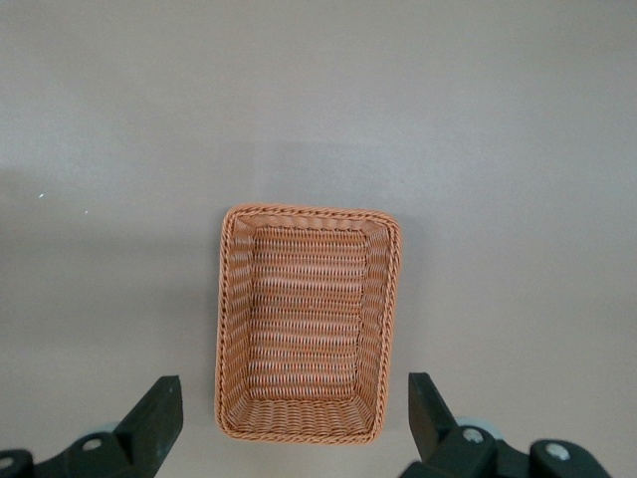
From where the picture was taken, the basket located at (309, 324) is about 23.4 inches away.
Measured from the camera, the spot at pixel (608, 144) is 22.6 inches away.
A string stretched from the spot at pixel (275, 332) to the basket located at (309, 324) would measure 2.1 inches.
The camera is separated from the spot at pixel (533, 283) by 23.5 inches.
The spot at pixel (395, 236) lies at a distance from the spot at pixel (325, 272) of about 4.9 inches.
